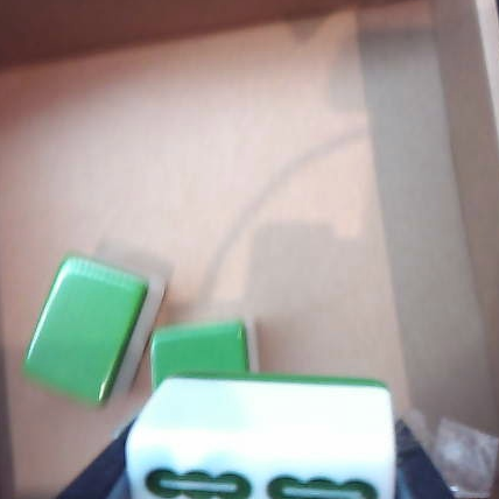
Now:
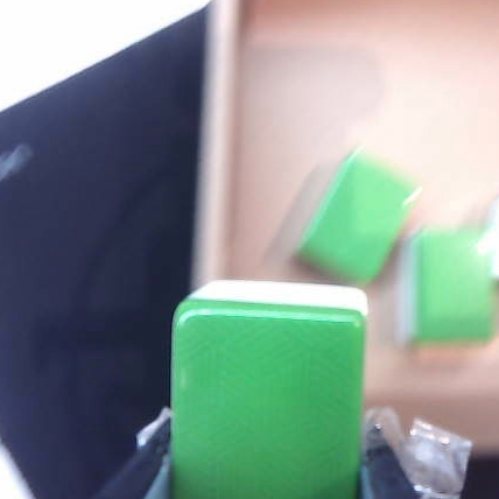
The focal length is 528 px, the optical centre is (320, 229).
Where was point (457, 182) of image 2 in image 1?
[218, 258]
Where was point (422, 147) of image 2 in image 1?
[175, 225]
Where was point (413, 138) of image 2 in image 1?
[164, 217]
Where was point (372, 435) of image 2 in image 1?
on the gripper
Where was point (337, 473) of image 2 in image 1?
moved
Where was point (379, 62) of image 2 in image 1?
[119, 142]
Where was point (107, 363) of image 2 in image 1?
out of view
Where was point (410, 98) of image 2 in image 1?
[157, 174]
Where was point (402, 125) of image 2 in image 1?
[151, 205]
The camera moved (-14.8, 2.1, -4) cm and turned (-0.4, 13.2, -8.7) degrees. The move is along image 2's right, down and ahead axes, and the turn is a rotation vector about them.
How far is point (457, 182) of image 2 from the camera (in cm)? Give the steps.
In image 1: (218, 258)
Lens distortion: small
Corrected for the turn = (218, 258) rotated by (0.4, -13.2, 8.7) degrees = (81, 230)
Parallax in x = 81 - 457 = -376 px
Pixels from centre = 81 - 320 = -239 px
Depth = (focal length * move right - pixels from centre * move ahead) / parallax = (528 * (-14.8) - (-239) * (-4)) / (-376) = (-7814.4 - 956) / (-376) = -8770.4 / (-376) = 23.3 cm
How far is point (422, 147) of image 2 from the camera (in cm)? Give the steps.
In image 1: (175, 225)
Lens distortion: small
Corrected for the turn = (175, 225) rotated by (0.4, -13.2, 8.7) degrees = (36, 187)
Parallax in x = 36 - 422 = -386 px
Pixels from centre = 36 - 320 = -284 px
Depth = (focal length * move right - pixels from centre * move ahead) / parallax = (528 * (-14.8) - (-284) * (-4)) / (-386) = (-7814.4 - 1136) / (-386) = -8950.4 / (-386) = 23.2 cm
